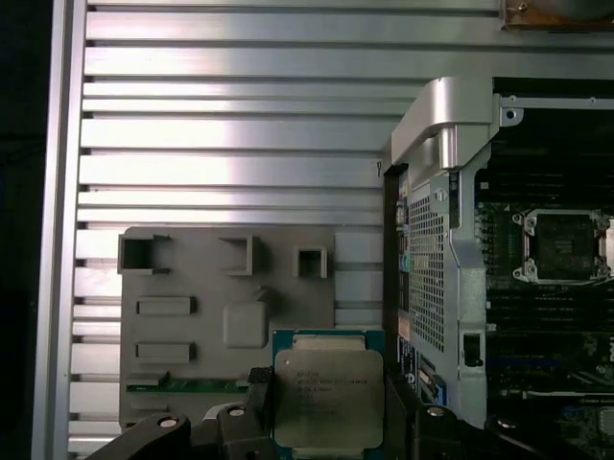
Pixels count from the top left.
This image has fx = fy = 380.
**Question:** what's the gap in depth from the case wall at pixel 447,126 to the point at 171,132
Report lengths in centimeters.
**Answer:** ~17.0 cm

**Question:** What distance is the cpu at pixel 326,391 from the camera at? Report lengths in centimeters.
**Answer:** ~14.8 cm

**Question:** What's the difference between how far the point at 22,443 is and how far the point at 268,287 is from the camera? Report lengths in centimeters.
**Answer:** ~80.1 cm

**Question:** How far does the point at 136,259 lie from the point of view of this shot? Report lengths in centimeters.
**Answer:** ~37.8 cm

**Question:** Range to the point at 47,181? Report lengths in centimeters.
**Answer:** ~40.3 cm

